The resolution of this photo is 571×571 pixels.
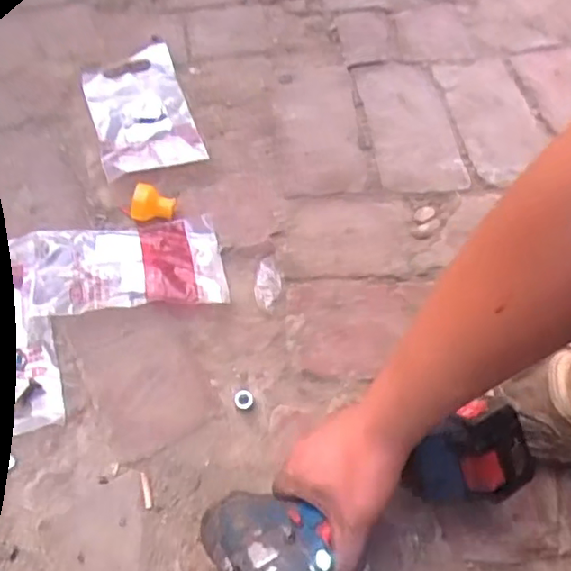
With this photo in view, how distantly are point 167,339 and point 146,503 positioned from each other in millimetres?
159

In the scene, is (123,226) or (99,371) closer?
(99,371)

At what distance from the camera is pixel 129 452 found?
0.561m

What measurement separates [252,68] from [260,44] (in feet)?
0.191

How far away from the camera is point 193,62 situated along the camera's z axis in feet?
2.776

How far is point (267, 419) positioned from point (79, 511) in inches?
7.32

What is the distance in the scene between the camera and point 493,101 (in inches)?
32.65

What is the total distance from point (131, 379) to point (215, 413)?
0.090 m

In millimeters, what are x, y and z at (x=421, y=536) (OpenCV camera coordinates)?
(122, 226, 544)

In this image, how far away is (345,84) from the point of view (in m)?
0.837

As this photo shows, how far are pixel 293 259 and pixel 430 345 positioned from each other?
0.320m

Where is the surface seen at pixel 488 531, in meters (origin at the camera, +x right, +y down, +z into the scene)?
(0.182, 0.220, 0.541)

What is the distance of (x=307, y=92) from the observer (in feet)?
2.695

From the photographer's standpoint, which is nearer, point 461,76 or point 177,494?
point 177,494

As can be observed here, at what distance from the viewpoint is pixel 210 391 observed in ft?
1.967

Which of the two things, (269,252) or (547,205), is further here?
(269,252)

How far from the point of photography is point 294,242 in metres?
0.690

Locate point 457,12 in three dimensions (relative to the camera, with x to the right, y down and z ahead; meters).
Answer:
(0.269, -0.426, 0.942)

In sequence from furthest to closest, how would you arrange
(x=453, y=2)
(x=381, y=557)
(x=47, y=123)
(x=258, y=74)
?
(x=453, y=2) → (x=258, y=74) → (x=47, y=123) → (x=381, y=557)

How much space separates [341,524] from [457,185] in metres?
0.462

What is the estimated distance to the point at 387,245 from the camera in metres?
0.701

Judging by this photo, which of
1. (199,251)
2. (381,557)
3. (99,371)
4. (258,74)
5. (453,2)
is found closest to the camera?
(381,557)

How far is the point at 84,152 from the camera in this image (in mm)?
742
